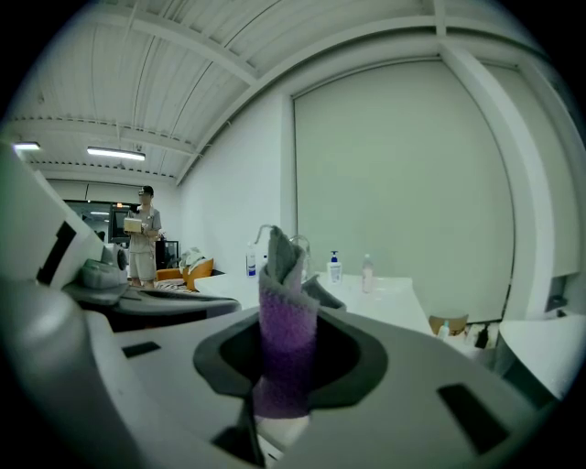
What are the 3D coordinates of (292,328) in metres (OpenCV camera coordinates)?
(-0.001, 0.051, 0.068)

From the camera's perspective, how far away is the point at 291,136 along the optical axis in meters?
1.094

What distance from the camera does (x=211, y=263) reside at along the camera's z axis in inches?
59.12

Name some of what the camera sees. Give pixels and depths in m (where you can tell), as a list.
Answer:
- person [144, 242]
- purple cloth [287, 348]: 0.068 m

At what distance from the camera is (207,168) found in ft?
6.283

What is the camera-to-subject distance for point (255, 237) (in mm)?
1103

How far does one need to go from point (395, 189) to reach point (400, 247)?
0.346m

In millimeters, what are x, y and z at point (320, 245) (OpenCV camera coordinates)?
(191, 68, 967)

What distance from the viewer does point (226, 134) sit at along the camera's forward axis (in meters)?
1.617

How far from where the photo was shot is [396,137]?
0.655 meters

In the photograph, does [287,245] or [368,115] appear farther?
[368,115]

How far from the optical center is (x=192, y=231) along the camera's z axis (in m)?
2.175

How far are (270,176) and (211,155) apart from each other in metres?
1.679

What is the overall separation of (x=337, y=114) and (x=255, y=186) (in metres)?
0.913

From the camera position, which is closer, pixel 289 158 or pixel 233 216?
pixel 289 158

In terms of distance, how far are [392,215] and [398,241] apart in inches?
6.05

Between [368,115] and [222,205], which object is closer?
[368,115]

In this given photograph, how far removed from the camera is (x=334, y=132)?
896mm
